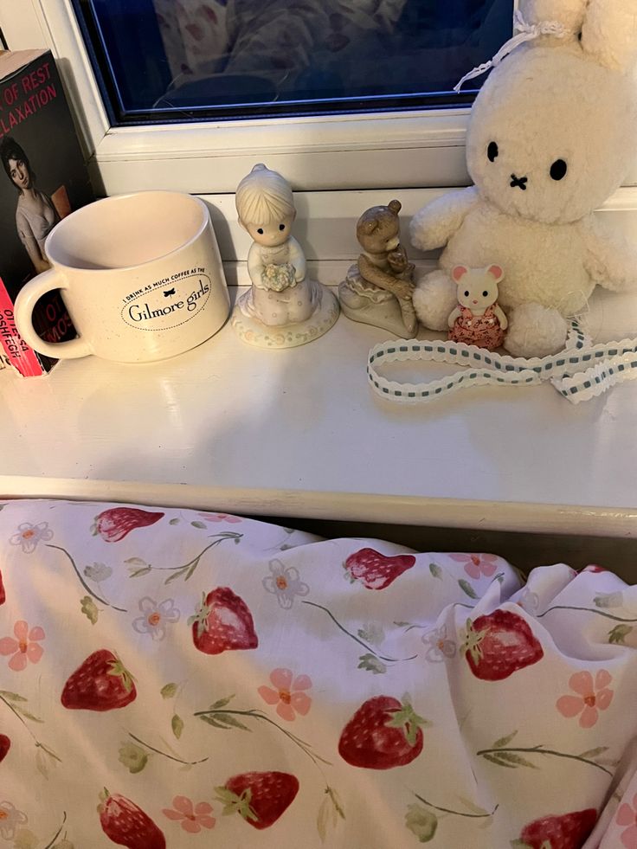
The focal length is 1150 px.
**Question:** What is the depth value of the porcelain figurine of child located at 277,269? Answer in a sentence.
**Answer:** I'd say 29.6 in.

**Question:** Work out how far the small mouse figurine located at 478,307 is from the spot at 413,294. Answer in a sentence.
**Answer:** I get 2.0 in.

**Question:** what depth is the small mouse figurine located at 478,307 at
Tell me briefly.
**Answer:** Somewhere near 28.3 in.

**Question:** Am I right that the spot at 617,516 is closer to the camera than the spot at 324,63, or not? Reply YES or NO.
**Answer:** YES

**Question:** what depth is the spot at 522,347 at
Tell me briefly.
**Answer:** Looks like 28.5 in.

**Question:** What's the depth to the white ceramic mug? Answer in a sentence.
**Answer:** I'd estimate 28.5 in.

